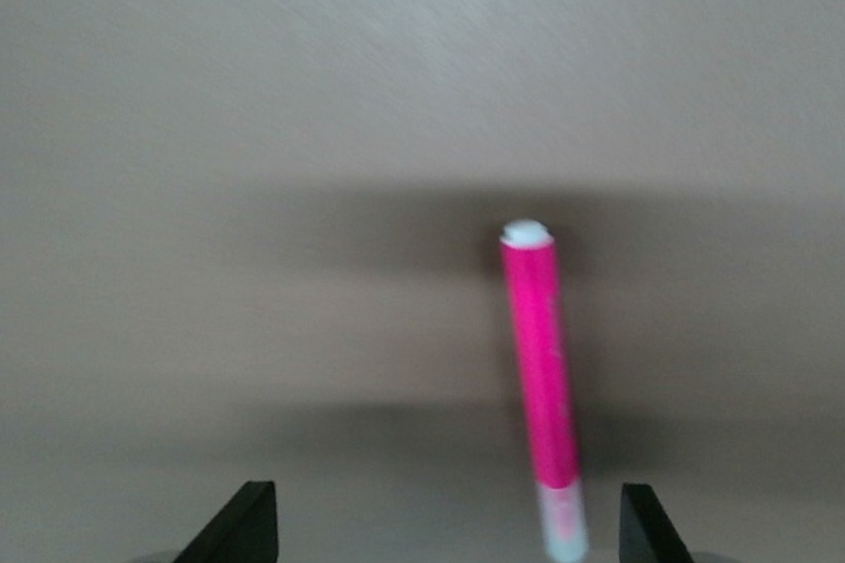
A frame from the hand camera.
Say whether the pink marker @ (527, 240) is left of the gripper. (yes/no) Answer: no
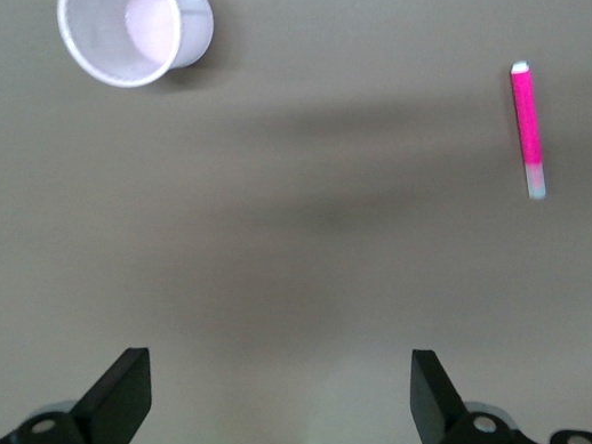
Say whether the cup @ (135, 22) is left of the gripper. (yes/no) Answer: yes
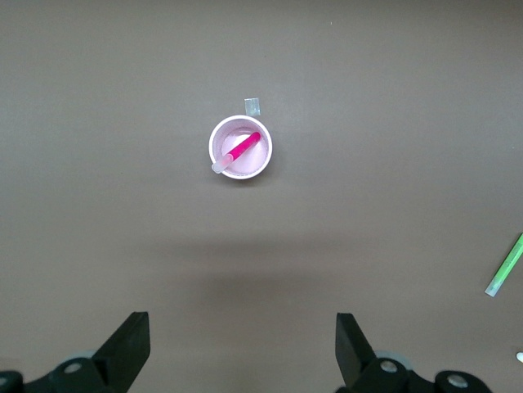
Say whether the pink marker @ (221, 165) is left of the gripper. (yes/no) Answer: yes
